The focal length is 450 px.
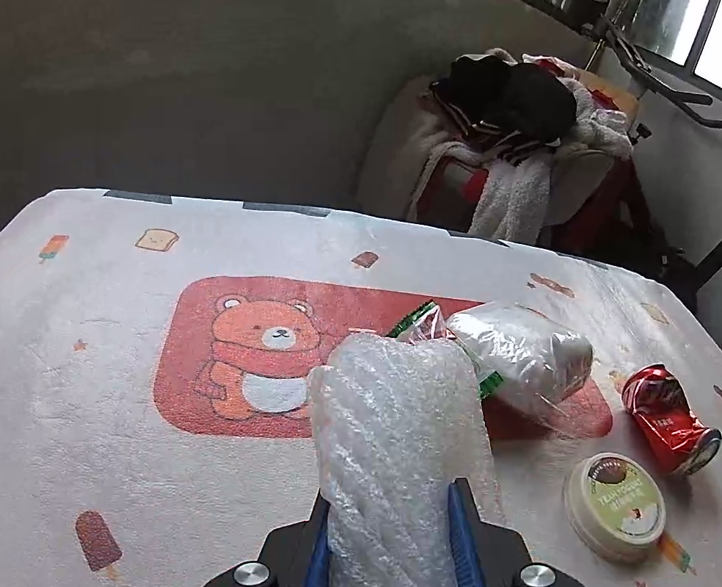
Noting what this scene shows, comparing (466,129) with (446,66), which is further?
(446,66)

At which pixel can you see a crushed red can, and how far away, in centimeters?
(671, 417), 31.2 centimeters

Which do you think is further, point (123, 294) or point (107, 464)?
point (123, 294)

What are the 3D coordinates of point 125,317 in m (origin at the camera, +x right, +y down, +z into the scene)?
(-0.191, 0.012, 0.331)

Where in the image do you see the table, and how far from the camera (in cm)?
(27, 400), 24.4 cm

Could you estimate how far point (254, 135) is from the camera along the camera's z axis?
1.132 m

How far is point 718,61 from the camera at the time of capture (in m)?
1.200

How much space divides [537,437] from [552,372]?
59 millimetres

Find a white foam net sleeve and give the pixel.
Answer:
(395,510)

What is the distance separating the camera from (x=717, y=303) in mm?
1235

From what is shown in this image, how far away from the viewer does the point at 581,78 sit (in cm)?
110.2

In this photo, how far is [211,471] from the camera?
0.788 ft

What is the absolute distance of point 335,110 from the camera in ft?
3.936

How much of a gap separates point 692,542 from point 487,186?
0.903 m

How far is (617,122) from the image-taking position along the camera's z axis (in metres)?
1.006

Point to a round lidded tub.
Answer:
(615, 507)

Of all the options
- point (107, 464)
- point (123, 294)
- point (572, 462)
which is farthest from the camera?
point (123, 294)

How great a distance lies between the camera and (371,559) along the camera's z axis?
0.099m

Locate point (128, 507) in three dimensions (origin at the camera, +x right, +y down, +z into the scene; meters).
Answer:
(-0.133, 0.112, 0.207)

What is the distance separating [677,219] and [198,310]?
1.655m

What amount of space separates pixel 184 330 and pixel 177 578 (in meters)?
0.195
